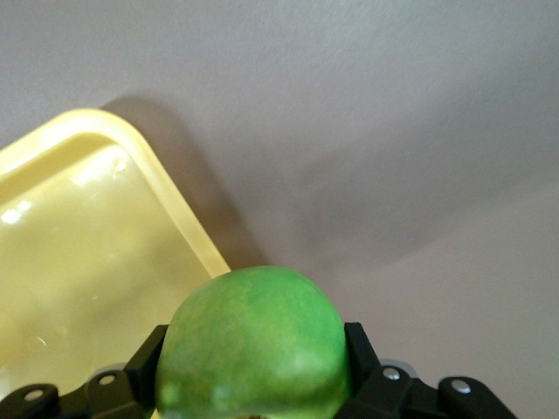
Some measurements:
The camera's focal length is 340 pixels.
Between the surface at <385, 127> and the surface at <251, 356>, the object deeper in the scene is the surface at <385, 127>.
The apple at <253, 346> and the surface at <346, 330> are 5 centimetres apart.
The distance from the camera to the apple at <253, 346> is 11 centimetres.
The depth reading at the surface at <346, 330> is 14 centimetres.
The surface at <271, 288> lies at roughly 13 centimetres from the camera.
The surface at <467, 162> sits 24 centimetres from the camera.
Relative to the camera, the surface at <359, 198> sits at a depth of 25 centimetres.
